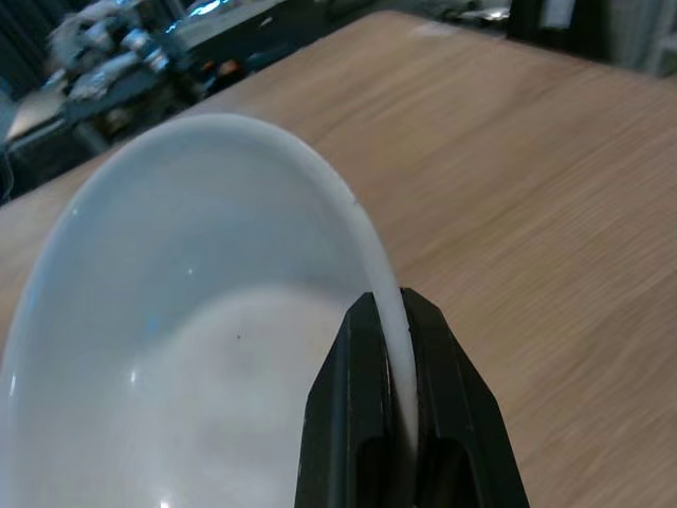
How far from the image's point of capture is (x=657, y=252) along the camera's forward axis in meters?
0.198

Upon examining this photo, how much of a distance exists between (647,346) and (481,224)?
9.8 centimetres

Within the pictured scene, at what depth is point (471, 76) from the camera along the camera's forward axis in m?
0.358

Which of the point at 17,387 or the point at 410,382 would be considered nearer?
the point at 410,382

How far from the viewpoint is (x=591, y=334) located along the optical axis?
18.0cm

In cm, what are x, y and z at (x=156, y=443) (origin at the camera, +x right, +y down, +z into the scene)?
(-5.7, 6.2, 13.3)

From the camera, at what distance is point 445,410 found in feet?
0.209

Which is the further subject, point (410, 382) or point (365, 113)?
point (365, 113)

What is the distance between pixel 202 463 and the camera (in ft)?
0.417

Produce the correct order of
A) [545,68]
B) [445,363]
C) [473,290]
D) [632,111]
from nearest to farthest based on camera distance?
[445,363], [473,290], [632,111], [545,68]

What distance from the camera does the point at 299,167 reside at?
106 millimetres

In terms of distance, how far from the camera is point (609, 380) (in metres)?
0.165

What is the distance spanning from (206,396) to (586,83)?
1.072 ft

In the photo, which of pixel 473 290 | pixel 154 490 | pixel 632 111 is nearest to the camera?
pixel 154 490

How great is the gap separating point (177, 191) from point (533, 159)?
22.3cm

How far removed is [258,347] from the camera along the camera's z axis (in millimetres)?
128

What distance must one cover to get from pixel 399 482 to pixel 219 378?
0.079 metres

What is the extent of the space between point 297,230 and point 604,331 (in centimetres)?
14.4

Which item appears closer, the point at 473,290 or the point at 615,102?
the point at 473,290

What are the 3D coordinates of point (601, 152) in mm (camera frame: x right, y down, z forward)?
(159, -56, 253)

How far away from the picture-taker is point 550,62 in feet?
1.109

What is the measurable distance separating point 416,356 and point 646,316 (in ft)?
0.518

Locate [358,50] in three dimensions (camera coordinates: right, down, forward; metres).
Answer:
(0.024, -0.216, 0.466)
